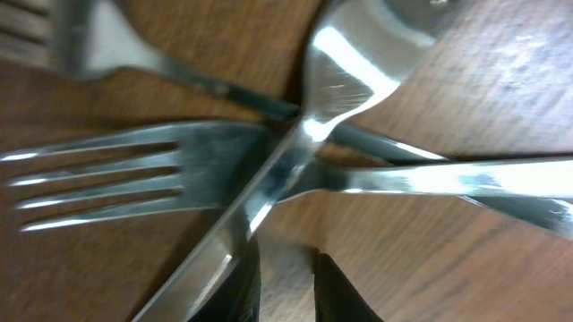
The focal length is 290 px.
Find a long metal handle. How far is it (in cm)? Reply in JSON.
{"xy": [182, 295], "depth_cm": 9.9}
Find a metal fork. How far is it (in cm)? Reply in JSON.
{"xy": [219, 143], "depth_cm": 8.0}
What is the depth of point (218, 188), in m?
0.09
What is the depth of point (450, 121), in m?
0.08
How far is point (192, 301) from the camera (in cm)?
10.0
